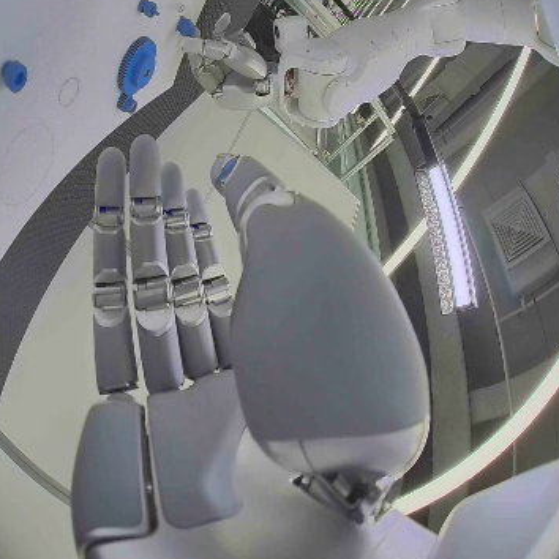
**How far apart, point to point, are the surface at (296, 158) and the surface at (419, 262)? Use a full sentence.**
The vector from the surface at (296, 158) to the surface at (419, 262) has a length of 184 cm.

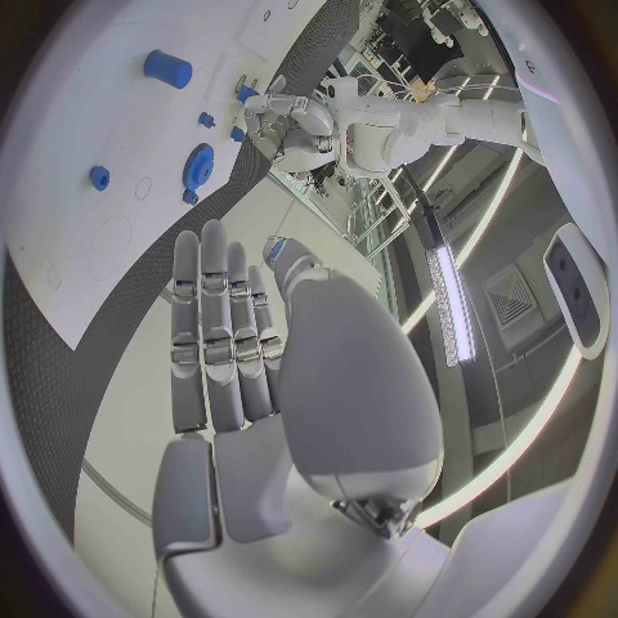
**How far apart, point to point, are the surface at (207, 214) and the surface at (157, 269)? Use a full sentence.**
The vector from the surface at (207, 214) to the surface at (157, 269) has a length of 17 cm.

